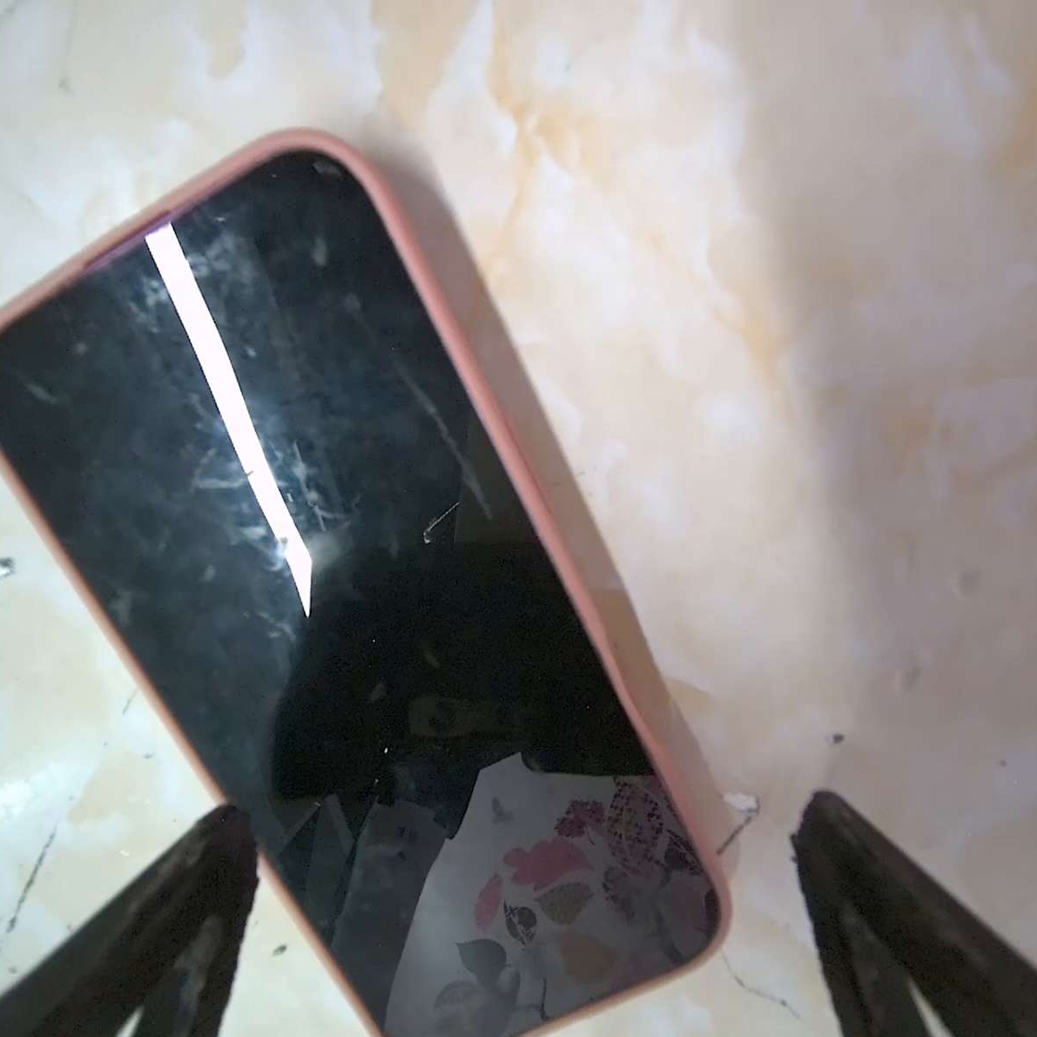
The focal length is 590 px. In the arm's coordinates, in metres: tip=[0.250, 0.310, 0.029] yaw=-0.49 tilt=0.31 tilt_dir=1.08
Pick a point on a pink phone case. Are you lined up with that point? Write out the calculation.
Pink phone case: pixel (294, 139)
Spot straight below the gripper: (515, 787)
Offset right in the image ≈ -0.031 m
Offset up in the image ≈ 0.098 m
Image right, in the arm's axes = (cos(yaw), sin(yaw)) = (cos(-0.49), sin(-0.49)) = (0.882, -0.471)
Image up, in the arm's axes = (-sin(yaw), cos(yaw)) = (0.471, 0.882)
Move = offset right * image right + offset up * image up = -0.031 * (0.882, -0.471) + 0.098 * (0.471, 0.882) = (0.019, 0.101) m
New position = tip + move = (0.250, 0.310) + (0.019, 0.101) = (0.269, 0.411) m
Distance to move = sqrt(0.019^2 + 0.101^2) = 0.103 m
Lined up (within 0.02 m)? 0.103 >= 0.02, so no
